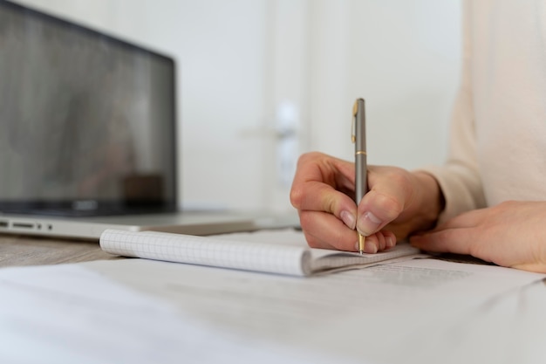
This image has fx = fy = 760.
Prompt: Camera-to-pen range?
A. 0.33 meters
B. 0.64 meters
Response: B. 0.64 meters

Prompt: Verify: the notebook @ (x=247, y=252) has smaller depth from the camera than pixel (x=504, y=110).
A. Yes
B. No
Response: A. Yes

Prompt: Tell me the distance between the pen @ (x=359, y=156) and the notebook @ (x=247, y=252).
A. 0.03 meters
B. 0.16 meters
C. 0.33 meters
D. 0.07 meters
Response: B. 0.16 meters

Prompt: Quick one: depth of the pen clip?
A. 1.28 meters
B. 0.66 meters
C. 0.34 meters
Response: B. 0.66 meters

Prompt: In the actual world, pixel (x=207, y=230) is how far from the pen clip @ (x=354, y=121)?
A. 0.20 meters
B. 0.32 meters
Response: A. 0.20 meters

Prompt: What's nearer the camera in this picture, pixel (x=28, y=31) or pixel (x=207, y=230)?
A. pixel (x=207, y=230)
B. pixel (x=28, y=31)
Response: A. pixel (x=207, y=230)

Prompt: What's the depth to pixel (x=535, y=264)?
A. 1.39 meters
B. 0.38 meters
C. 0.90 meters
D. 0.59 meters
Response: D. 0.59 meters

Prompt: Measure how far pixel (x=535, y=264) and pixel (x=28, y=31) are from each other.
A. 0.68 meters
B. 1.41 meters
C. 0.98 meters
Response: A. 0.68 meters

